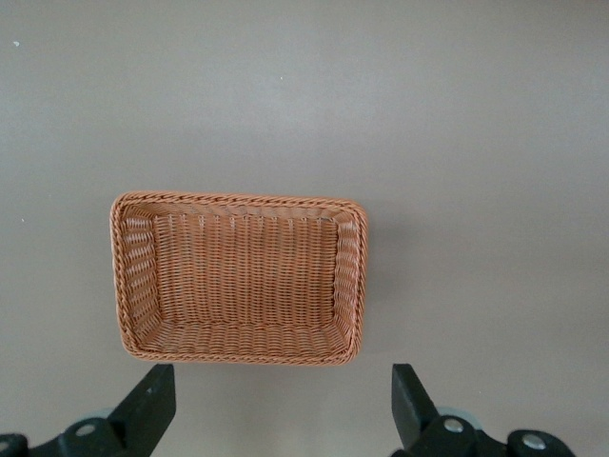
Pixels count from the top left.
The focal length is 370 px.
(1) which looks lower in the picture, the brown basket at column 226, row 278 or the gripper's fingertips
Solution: The gripper's fingertips
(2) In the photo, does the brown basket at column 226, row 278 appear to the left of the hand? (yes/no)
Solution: Yes
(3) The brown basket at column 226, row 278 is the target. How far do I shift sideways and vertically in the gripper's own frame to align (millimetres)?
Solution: left by 113; down by 43
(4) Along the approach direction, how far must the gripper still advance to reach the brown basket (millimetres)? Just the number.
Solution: 397
